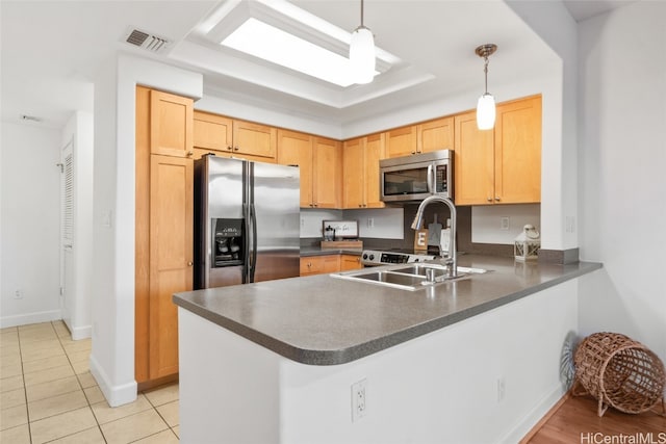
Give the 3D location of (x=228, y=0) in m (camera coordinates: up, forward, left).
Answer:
(1.27, 2.10, 0.60)

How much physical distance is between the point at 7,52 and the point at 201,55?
3.96ft

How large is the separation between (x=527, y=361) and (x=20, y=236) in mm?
5117

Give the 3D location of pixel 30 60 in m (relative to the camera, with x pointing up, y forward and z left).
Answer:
(1.11, 2.52, 2.08)

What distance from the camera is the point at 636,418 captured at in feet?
7.08

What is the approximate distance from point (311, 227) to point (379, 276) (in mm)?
2319

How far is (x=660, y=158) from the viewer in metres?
2.33

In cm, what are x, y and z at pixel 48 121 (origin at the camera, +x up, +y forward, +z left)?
(111, 404, 314)

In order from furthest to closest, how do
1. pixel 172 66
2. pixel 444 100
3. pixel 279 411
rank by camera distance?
pixel 444 100 → pixel 172 66 → pixel 279 411

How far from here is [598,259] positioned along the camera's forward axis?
2.58 m

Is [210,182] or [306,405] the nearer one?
[306,405]

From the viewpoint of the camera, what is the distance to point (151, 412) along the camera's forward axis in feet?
7.55

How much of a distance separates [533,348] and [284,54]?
258 cm

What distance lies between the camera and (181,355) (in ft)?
5.06

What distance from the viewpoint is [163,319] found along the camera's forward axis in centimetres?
258

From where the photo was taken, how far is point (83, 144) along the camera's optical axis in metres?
3.71

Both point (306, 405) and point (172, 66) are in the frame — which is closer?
point (306, 405)

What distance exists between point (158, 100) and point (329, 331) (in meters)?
2.26

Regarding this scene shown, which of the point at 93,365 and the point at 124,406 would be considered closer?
the point at 124,406

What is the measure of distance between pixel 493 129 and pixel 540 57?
2.20 ft

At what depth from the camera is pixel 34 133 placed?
4250 mm

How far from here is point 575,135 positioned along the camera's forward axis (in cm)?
265

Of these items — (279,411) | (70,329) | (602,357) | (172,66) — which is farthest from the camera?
(70,329)
